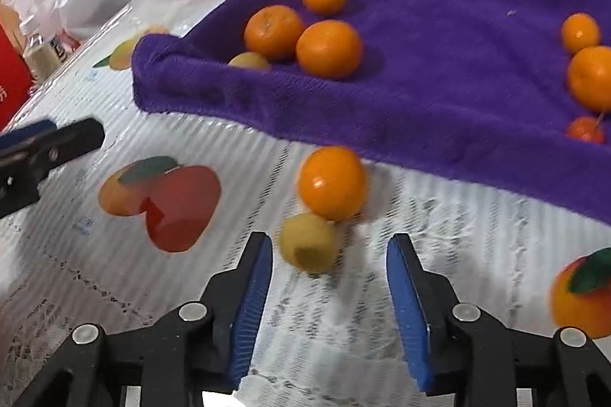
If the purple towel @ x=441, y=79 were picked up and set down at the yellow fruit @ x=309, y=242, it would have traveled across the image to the left.
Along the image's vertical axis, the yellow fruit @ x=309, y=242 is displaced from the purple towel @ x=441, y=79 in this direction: down.
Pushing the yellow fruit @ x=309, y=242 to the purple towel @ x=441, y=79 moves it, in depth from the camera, farther
